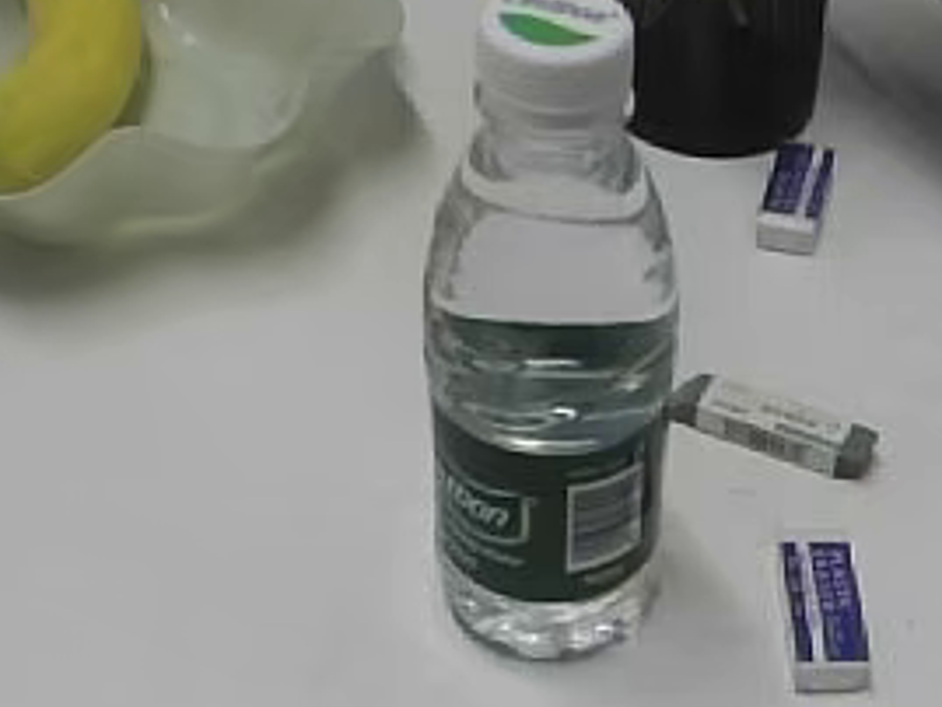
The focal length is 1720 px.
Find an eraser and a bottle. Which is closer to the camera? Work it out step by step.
Eraser: at (828, 645), depth ~ 44.7 cm
Bottle: at (548, 260), depth ~ 36.3 cm
Comparison: 36.3 < 44.7
Closer to the camera: bottle
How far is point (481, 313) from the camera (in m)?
0.369
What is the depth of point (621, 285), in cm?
37.1
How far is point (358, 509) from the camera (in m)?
0.479
